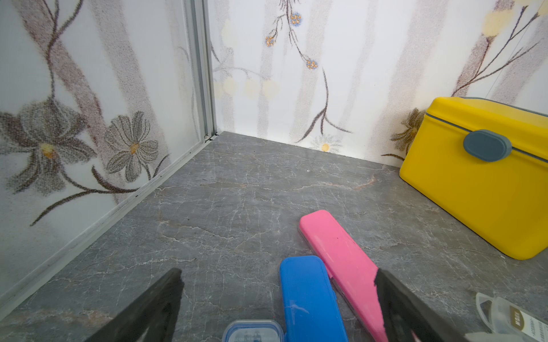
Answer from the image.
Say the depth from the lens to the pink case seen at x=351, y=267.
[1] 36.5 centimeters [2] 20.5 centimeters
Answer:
[2] 20.5 centimeters
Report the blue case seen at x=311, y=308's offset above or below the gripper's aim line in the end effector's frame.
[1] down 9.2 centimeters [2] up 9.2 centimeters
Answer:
[1] down 9.2 centimeters
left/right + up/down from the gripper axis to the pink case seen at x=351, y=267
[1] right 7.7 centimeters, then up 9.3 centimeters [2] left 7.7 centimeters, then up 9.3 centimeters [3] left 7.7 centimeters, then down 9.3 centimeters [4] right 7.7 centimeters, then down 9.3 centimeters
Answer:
[4] right 7.7 centimeters, then down 9.3 centimeters
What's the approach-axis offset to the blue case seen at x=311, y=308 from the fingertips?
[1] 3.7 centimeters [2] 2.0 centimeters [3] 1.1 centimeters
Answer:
[1] 3.7 centimeters
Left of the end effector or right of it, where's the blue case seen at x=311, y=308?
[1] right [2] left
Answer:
[1] right
